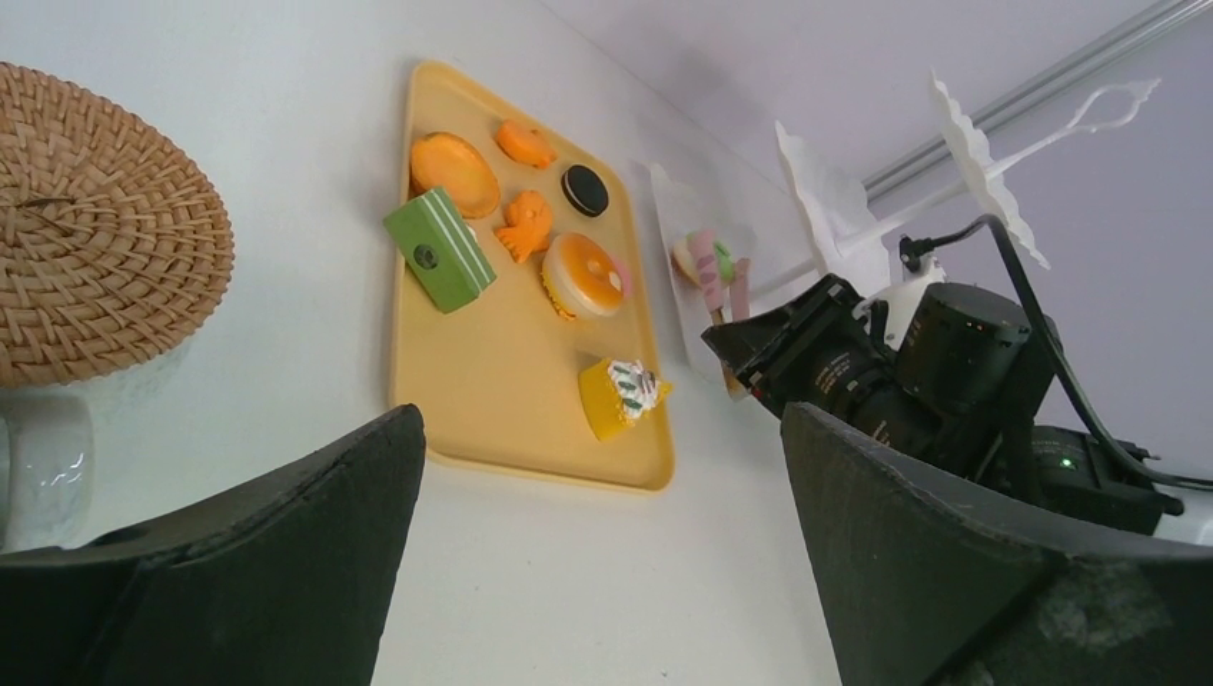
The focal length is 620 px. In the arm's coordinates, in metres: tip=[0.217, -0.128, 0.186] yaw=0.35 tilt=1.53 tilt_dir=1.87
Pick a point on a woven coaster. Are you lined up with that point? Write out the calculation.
Woven coaster: at (115, 227)
Where the gripper would land if lowered vertically: (298, 573)
Gap right in the image ≈ -0.108 m
Gap up in the image ≈ 0.057 m
Image right, in the arm's axes = (cos(yaw), sin(yaw)) = (cos(0.35), sin(0.35)) = (0.939, 0.343)
Image up, in the arm's axes = (-sin(yaw), cos(yaw)) = (-0.343, 0.939)
Move = gap right × image right + gap up × image up = -0.108 × (0.939, 0.343) + 0.057 × (-0.343, 0.939) = (-0.121, 0.016) m
Goal = tip + move = (0.217, -0.128) + (-0.121, 0.016) = (0.096, -0.112) m
Distance to move = √((-0.121)² + 0.016²) = 0.122 m
Lined up (within 0.02 m)? 0.122 ≥ 0.02, so no
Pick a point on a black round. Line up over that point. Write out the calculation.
Black round: at (582, 186)
Where the gripper would land if lowered vertically: (298, 573)
Gap right in the image ≈ 0.135 m
Gap up in the image ≈ 0.344 m
Image right, in the arm's axes = (cos(yaw), sin(yaw)) = (cos(0.35), sin(0.35)) = (0.939, 0.343)
Image up, in the arm's axes = (-sin(yaw), cos(yaw)) = (-0.343, 0.939)
Move = gap right × image right + gap up × image up = 0.135 × (0.939, 0.343) + 0.344 × (-0.343, 0.939) = (0.009, 0.369) m
Goal = tip + move = (0.217, -0.128) + (0.009, 0.369) = (0.226, 0.241) m
Distance to move = √(0.009² + 0.369²) = 0.369 m
Lined up already (within 0.02 m)? 0.369 ≥ 0.02, so no
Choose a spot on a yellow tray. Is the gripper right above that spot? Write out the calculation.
Yellow tray: at (491, 358)
Where the gripper would land if lowered vertically: (298, 573)
Gap right in the image ≈ 0.077 m
Gap up in the image ≈ 0.146 m
Image right, in the arm's axes = (cos(yaw), sin(yaw)) = (cos(0.35), sin(0.35)) = (0.939, 0.343)
Image up, in the arm's axes = (-sin(yaw), cos(yaw)) = (-0.343, 0.939)
Move = gap right × image right + gap up × image up = 0.077 × (0.939, 0.343) + 0.146 × (-0.343, 0.939) = (0.022, 0.164) m
Goal = tip + move = (0.217, -0.128) + (0.022, 0.164) = (0.239, 0.036) m
Distance to move = √(0.022² + 0.164²) = 0.165 m
Lined up (within 0.02 m)? 0.165 ≥ 0.02, so no
